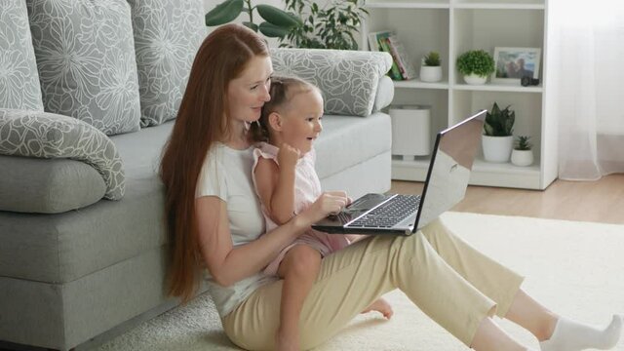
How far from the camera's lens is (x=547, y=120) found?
418 centimetres

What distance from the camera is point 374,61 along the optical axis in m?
3.53

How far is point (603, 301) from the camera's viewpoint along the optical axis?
2.81m

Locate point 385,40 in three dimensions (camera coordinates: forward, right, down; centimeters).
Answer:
(444, 30, -56)

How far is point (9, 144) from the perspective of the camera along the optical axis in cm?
218

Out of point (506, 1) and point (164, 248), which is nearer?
point (164, 248)

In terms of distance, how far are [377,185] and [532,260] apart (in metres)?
0.67

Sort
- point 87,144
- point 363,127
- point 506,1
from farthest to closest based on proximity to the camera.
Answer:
point 506,1, point 363,127, point 87,144

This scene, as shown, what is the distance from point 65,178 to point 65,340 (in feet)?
1.08

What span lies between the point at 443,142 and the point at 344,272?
0.37m

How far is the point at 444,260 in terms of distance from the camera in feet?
7.52

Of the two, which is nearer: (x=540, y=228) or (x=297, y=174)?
(x=297, y=174)

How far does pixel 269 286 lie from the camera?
2.36m

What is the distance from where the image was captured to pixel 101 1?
10.2 ft

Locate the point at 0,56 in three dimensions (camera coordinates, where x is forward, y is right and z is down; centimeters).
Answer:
(271, -78, -30)

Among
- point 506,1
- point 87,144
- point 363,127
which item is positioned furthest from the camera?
point 506,1

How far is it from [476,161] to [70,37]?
6.60 feet

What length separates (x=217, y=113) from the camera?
2.32 m

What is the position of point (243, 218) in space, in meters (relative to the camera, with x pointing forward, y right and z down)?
(2.36, -0.15, 0.10)

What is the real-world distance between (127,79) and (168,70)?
8.6 inches

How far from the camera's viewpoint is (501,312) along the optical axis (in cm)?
233

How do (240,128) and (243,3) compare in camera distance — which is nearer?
(240,128)

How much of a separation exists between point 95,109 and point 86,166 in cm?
84
